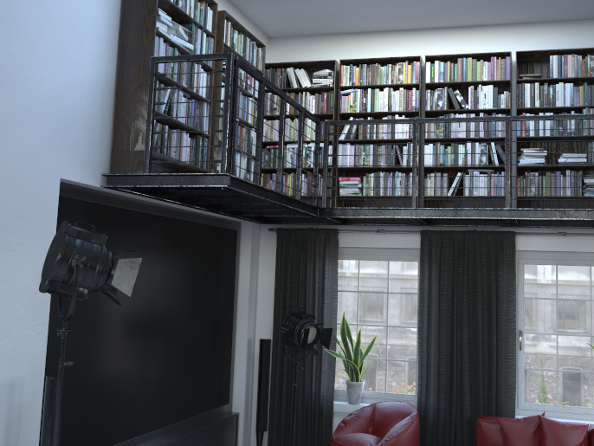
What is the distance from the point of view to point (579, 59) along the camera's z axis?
7.25 m

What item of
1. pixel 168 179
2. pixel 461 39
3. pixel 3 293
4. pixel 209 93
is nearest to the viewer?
pixel 3 293

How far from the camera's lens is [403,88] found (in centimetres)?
775

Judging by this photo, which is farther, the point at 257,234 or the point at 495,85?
the point at 257,234

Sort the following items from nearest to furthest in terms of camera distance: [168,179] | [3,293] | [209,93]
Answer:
[3,293]
[168,179]
[209,93]

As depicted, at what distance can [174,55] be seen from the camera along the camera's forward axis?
532 centimetres

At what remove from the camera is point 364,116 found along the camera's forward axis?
8000mm

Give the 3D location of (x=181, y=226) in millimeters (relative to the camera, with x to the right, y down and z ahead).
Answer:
(-1020, 27, 6838)

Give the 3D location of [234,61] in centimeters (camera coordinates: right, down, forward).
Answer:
(-43, -112, 528)

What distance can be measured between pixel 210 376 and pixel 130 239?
2.06 metres

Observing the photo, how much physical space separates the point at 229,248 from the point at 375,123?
1995 millimetres

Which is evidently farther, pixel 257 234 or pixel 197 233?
pixel 257 234

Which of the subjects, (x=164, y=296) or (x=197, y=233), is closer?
(x=164, y=296)

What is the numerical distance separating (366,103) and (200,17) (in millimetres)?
2261

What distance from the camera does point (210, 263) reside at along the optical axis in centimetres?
745

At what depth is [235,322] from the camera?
8.07 metres

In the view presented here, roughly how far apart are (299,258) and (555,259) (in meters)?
2.60

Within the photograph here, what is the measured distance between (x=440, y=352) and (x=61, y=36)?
4648 mm

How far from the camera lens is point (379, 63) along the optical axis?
26.3ft

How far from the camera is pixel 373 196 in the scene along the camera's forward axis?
774 centimetres

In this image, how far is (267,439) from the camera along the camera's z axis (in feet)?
26.6

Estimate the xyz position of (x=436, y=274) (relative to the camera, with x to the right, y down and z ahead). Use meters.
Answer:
(1.40, 0.51, 7.68)

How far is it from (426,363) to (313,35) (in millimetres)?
3699
